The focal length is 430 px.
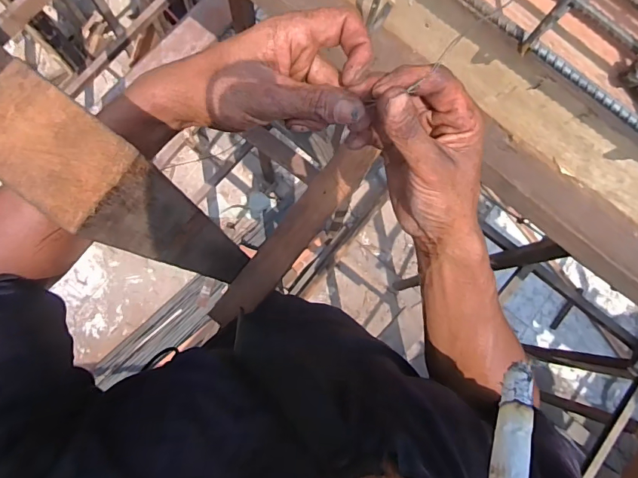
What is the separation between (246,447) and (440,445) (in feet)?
0.38

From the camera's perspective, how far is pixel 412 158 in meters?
0.28

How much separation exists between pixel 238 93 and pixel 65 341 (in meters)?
0.25

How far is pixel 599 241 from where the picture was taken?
1.822 feet

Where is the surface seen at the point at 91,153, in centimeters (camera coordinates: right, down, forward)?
(-9.9, -3.7, 18.5)

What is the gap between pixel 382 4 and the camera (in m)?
0.54

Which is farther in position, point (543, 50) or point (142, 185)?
point (543, 50)

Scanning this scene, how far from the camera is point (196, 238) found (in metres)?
0.33

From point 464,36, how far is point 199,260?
396mm

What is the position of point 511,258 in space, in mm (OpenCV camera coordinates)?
(683, 68, 1516)

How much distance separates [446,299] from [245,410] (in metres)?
0.20

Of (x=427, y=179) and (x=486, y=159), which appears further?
(x=486, y=159)

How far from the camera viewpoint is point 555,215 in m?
0.55

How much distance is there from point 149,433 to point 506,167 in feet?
1.65

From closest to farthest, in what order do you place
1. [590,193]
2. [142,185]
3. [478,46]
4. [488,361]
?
1. [142,185]
2. [488,361]
3. [478,46]
4. [590,193]

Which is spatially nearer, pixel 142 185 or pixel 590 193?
pixel 142 185

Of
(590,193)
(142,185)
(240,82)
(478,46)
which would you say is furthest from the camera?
(590,193)

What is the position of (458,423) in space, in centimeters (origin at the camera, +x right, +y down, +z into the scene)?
(9.3, 12.3, 28.5)

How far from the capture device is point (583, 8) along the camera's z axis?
44.2cm

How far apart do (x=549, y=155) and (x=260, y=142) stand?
110.4cm

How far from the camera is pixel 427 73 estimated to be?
26.9 cm

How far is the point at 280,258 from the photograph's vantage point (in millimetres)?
565

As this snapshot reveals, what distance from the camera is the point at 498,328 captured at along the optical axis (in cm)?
38.1
